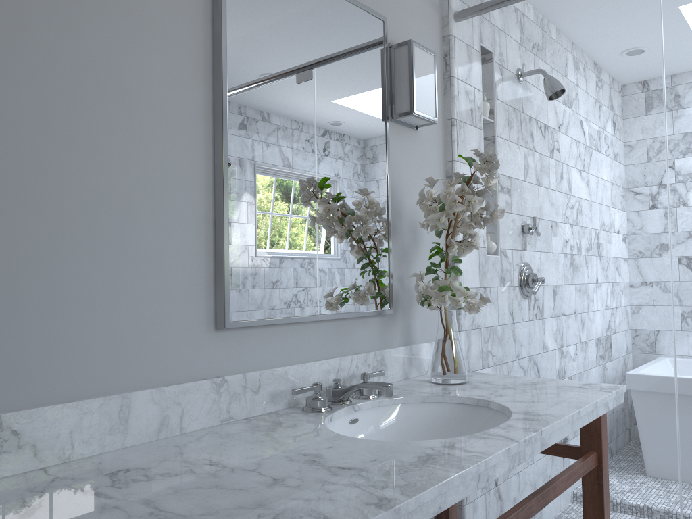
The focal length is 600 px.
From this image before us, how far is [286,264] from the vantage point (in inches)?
62.0

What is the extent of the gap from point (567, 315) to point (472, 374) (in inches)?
135

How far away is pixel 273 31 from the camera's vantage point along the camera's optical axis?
157 cm

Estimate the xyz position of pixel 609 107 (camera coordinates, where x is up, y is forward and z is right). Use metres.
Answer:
(1.65, 6.47, 2.85)

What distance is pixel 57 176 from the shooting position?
45.0 inches

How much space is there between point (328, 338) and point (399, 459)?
67 cm

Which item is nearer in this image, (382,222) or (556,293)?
(382,222)

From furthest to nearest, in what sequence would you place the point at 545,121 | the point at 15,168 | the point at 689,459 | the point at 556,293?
the point at 545,121 > the point at 556,293 > the point at 689,459 > the point at 15,168

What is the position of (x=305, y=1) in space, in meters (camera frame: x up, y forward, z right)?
(0.72, 1.67, -0.11)

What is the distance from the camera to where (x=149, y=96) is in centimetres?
131

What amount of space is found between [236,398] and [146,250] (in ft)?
1.36

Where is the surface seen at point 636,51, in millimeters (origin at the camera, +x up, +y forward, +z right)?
(2161, 6211, 3015)

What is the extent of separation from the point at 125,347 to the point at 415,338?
43.6 inches

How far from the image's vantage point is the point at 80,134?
1181mm

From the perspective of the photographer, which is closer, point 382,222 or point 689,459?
point 382,222

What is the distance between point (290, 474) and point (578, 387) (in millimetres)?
1104

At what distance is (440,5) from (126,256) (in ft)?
5.48

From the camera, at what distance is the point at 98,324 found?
1195 millimetres

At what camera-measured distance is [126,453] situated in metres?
1.17

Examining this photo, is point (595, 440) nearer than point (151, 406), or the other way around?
point (151, 406)

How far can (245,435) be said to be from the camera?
1.29m

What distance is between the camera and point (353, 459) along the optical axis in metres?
1.10

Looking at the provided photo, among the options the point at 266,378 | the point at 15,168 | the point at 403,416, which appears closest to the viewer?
the point at 15,168
